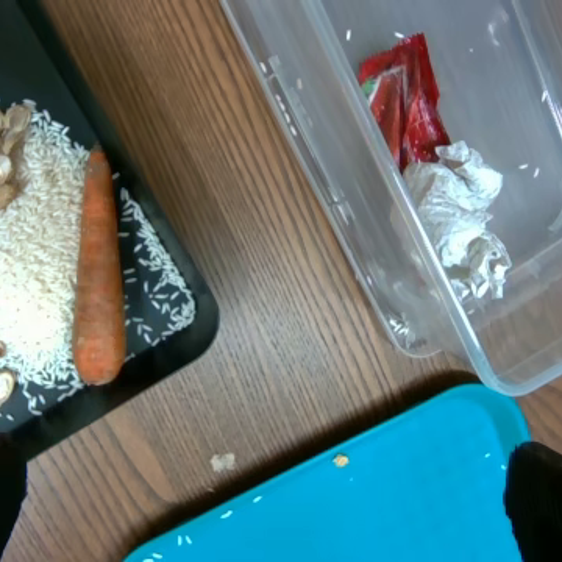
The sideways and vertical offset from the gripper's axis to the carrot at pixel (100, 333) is 87 mm to the left and 67 mm down.
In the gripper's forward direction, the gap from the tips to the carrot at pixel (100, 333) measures 154 mm.
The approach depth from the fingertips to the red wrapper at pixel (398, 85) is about 240 mm.
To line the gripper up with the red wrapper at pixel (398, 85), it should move 75 mm to the right and 46 mm up.
